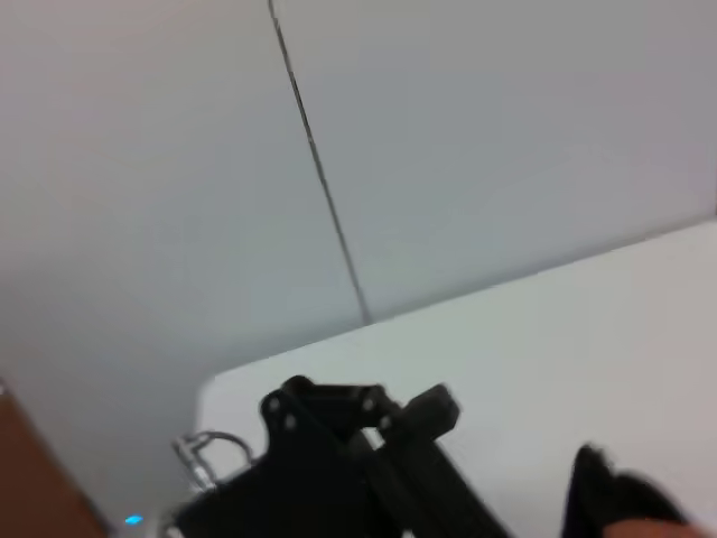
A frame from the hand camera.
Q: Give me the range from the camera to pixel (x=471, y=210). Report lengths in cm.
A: approx. 69.1 cm
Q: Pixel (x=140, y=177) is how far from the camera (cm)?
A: approx. 63.1 cm
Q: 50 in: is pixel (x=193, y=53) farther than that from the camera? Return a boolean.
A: false
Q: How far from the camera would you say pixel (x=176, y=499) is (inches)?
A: approx. 32.9 in
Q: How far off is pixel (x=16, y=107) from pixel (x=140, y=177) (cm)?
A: approx. 11.5 cm
